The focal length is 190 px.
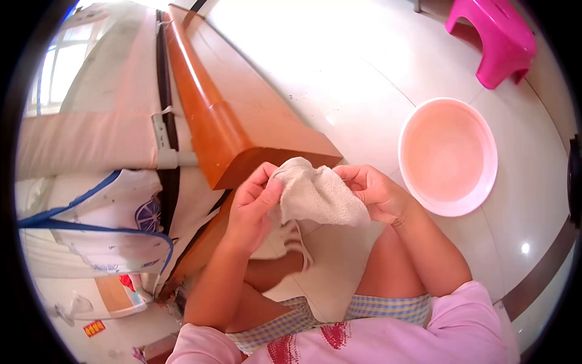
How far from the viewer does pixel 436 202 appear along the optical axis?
0.431 m

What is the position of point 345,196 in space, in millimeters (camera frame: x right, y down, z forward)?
(52, 16, 212)

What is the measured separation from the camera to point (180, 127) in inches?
11.54

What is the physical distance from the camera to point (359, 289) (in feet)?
1.217

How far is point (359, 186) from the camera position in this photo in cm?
25.4

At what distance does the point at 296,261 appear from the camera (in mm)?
630

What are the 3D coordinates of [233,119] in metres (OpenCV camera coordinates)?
(-0.107, -0.100, 0.272)

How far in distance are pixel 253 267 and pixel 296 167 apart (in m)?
0.363

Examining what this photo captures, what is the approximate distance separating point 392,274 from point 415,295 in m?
0.071

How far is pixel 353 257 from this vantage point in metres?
0.743

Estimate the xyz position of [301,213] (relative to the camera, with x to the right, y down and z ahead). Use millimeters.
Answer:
(1, 37, 218)

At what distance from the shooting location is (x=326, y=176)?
0.224 meters

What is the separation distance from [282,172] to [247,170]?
0.227ft

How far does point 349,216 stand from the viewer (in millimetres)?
204

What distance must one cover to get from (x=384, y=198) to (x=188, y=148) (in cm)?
31.9

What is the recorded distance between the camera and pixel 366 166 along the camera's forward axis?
240mm
